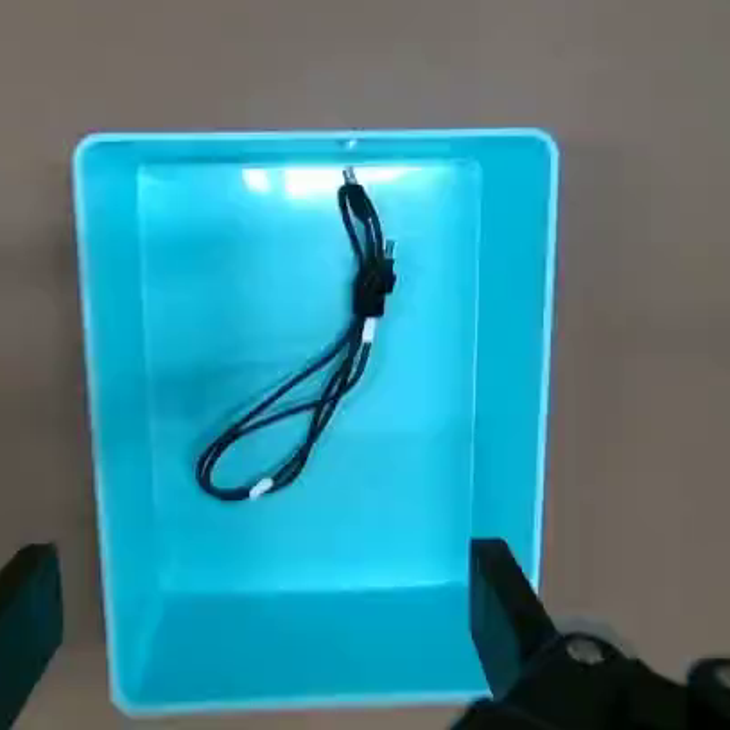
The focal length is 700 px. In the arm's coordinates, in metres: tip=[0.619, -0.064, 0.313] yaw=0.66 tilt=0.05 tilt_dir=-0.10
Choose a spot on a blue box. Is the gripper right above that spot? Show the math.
Blue box: at (316, 594)
Going straight down, the gripper lands at: (281, 316)
Offset right in the picture ≈ 0.023 m
Offset up in the picture ≈ -0.197 m
Picture right, in the arm's axes = (cos(yaw), sin(yaw)) = (cos(0.66), sin(0.66)) = (0.790, 0.613)
Picture up, in the arm's axes = (-sin(yaw), cos(yaw)) = (-0.613, 0.790)
Move = offset right × picture right + offset up × picture up = 0.023 × (0.790, 0.613) + (-0.197) × (-0.613, 0.790) = (0.139, -0.142) m
Goal = tip + move = (0.619, -0.064) + (0.139, -0.142) = (0.758, -0.206) m
Length of the move = √(0.139² + (-0.142)²) = 0.199 m
Lined up (within 0.02 m)? 0.199 ≥ 0.02, so no
